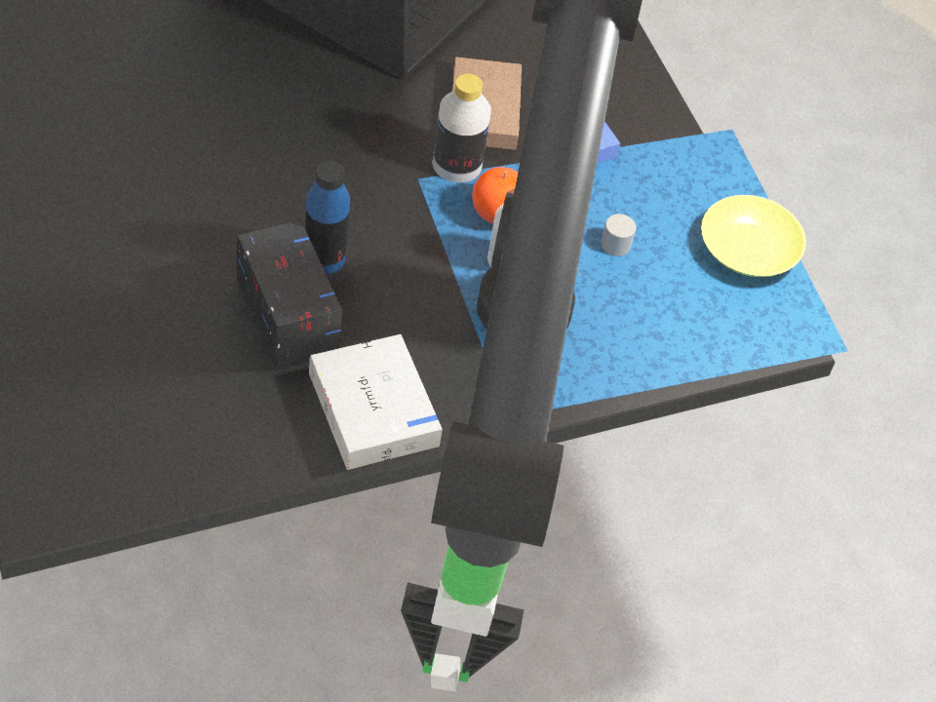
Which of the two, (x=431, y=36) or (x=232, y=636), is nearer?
(x=431, y=36)

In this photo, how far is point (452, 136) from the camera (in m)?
2.086

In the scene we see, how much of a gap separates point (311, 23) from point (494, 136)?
0.930 feet

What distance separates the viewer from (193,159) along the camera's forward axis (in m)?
2.122

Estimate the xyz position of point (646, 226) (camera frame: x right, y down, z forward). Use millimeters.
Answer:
(206, -143, 2134)

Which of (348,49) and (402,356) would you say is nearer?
(402,356)

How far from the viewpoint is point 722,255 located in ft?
6.926

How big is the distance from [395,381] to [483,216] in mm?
264

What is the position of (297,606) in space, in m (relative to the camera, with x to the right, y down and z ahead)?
(-0.239, 0.359, 2.600)

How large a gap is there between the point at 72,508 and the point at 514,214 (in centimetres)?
61.6

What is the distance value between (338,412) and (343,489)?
0.260ft

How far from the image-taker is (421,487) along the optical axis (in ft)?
8.996

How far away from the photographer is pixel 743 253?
2119mm

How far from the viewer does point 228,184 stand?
2.105m

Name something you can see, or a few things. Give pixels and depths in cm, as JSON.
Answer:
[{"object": "bowl", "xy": [753, 235], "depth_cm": 213.7}, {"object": "box", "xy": [288, 293], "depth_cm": 192.2}]

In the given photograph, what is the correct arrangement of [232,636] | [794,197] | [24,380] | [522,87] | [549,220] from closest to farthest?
[549,220] < [24,380] < [522,87] < [232,636] < [794,197]

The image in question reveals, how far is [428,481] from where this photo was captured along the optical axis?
2749 millimetres

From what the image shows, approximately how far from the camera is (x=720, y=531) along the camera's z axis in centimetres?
275.0
